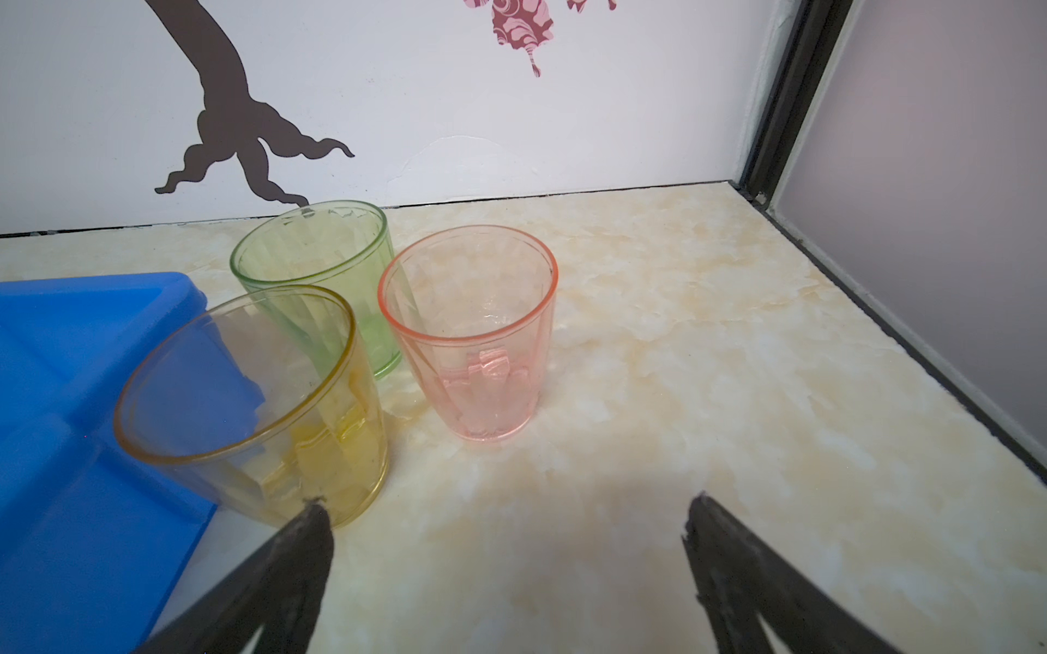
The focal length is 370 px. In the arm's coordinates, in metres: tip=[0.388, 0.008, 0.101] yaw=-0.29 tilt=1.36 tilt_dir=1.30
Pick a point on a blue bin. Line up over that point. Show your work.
Blue bin: pixel (103, 525)
Going straight down, the gripper lands at: (520, 622)
Gap right in the image ≈ -0.151 m
Gap up in the image ≈ 0.017 m
Image right, in the arm's axes = (cos(yaw), sin(yaw)) = (cos(-0.29), sin(-0.29)) = (0.958, -0.286)
Image up, in the arm's axes = (-sin(yaw), cos(yaw)) = (0.286, 0.958)
Move = gap right · image right + gap up · image up = -0.151 · (0.958, -0.286) + 0.017 · (0.286, 0.958) = (-0.140, 0.059) m
Goal = tip + move = (0.388, 0.008) + (-0.140, 0.059) = (0.248, 0.067) m
Length of the move = √((-0.140)² + 0.059²) = 0.152 m
Lined up before the move (within 0.02 m)? 0.152 ≥ 0.02, so no
